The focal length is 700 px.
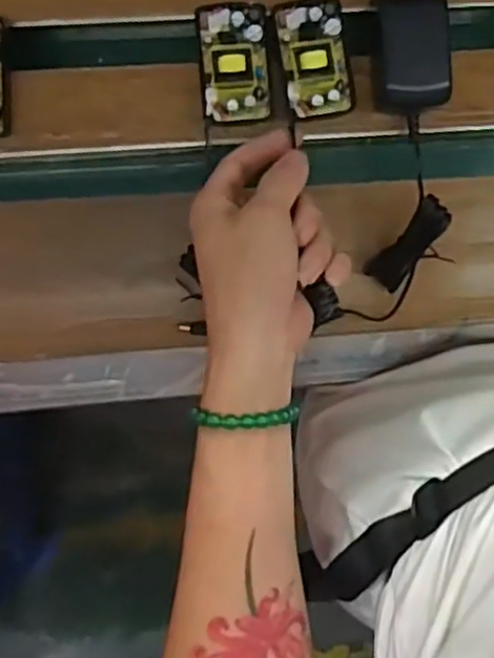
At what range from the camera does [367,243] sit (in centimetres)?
49.4

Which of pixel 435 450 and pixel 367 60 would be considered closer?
pixel 435 450

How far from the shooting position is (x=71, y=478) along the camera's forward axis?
4.032ft

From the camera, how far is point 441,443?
372 millimetres

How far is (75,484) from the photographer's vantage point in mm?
1241

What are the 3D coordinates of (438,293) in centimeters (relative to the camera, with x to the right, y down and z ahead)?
(14.1, -2.6, 49.9)

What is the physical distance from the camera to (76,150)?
0.432 metres

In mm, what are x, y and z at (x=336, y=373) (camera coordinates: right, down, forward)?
(63, 30, 485)

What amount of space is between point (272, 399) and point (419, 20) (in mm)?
231

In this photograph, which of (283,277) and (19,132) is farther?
(19,132)

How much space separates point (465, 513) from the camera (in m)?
0.333

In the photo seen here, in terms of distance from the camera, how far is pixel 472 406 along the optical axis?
379 mm

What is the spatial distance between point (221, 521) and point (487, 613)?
12.6cm

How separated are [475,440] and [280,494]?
106 mm

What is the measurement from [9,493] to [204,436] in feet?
2.886

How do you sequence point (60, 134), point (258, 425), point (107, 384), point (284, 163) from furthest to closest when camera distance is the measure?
point (107, 384)
point (60, 134)
point (284, 163)
point (258, 425)

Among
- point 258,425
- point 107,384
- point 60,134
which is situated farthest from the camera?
point 107,384

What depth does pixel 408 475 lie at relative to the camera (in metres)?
0.380

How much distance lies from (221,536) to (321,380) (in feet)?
0.540

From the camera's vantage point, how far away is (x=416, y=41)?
38.2cm

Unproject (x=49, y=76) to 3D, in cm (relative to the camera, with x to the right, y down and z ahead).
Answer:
(-11.4, -14.7, 40.2)

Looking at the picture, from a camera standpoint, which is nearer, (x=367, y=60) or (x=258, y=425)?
(x=258, y=425)

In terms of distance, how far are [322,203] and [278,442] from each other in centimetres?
18.3
